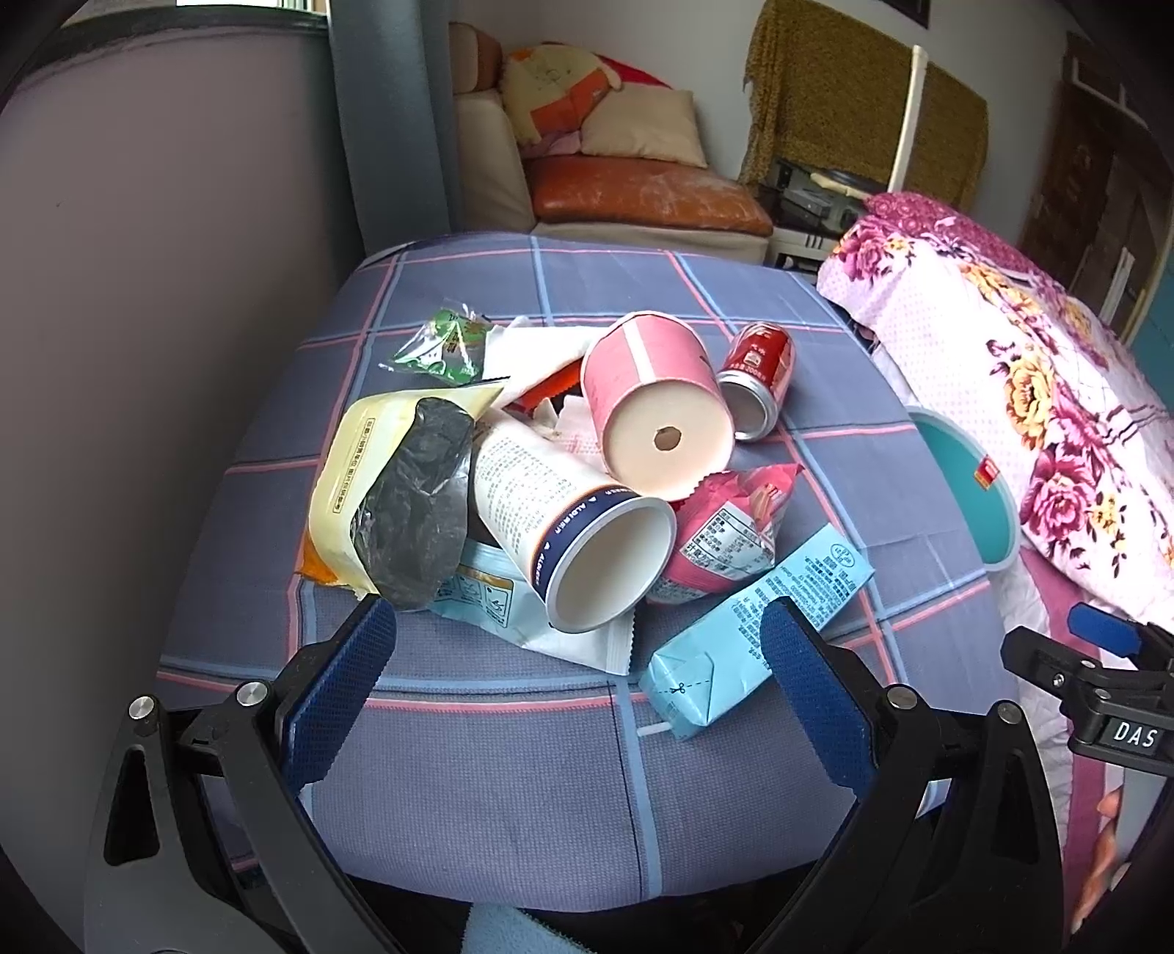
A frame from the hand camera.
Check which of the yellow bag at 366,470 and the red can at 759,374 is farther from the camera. the red can
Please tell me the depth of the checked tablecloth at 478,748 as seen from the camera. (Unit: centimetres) 18 centimetres
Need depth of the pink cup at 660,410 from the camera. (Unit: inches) 7 inches
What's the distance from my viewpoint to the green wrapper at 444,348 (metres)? 0.32 metres
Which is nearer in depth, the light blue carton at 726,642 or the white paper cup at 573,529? the white paper cup
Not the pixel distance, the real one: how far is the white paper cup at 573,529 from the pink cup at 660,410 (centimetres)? 6 centimetres
